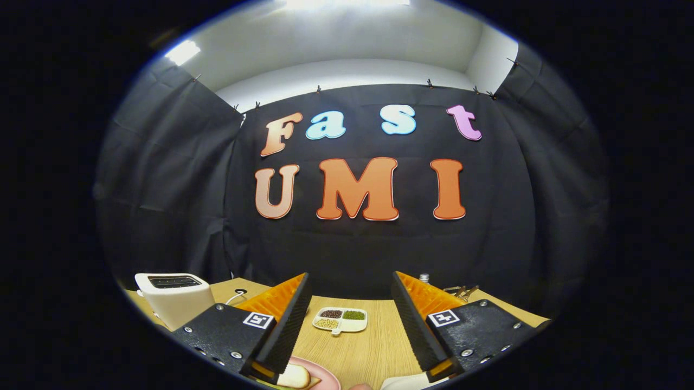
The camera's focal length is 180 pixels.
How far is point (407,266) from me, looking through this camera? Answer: 69.6 cm.
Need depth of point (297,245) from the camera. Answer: 84.0 cm.
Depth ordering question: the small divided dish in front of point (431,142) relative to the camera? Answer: Yes.
